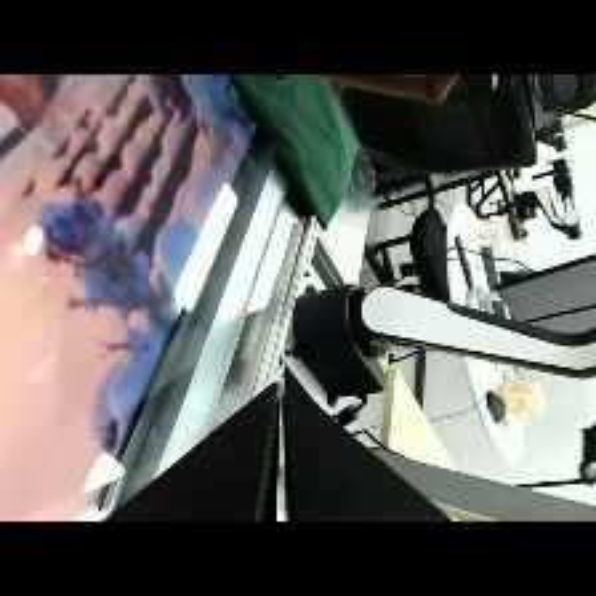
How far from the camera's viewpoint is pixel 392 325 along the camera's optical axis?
0.71 metres

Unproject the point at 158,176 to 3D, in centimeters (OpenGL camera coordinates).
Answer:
(-11.4, 12.6, -61.1)

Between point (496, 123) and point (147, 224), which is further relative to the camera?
point (496, 123)

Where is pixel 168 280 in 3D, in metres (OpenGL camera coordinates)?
(-0.102, 0.026, -0.598)

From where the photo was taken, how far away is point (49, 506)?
1.437ft

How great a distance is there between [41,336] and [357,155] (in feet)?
2.60

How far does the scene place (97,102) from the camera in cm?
55.0

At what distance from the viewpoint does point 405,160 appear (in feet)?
5.16

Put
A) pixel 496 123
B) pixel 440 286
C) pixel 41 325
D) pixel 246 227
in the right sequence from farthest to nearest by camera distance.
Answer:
pixel 440 286 → pixel 496 123 → pixel 246 227 → pixel 41 325

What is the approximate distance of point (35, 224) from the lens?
46.8 cm

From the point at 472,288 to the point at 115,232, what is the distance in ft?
4.70

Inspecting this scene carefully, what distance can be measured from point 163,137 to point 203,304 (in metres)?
0.17

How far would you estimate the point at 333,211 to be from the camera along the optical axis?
3.049 ft

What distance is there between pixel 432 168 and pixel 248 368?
1.06 meters

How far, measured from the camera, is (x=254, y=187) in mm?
771

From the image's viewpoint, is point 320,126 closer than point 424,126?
Yes

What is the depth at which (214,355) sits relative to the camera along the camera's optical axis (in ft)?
2.08

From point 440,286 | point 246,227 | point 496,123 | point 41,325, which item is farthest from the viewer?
point 440,286

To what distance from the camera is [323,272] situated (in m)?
0.90

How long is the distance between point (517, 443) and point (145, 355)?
1700 millimetres

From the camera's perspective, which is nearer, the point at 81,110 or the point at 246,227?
the point at 81,110

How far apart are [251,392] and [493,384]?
1.35 meters

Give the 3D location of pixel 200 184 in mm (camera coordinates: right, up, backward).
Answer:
(-81, 130, -672)
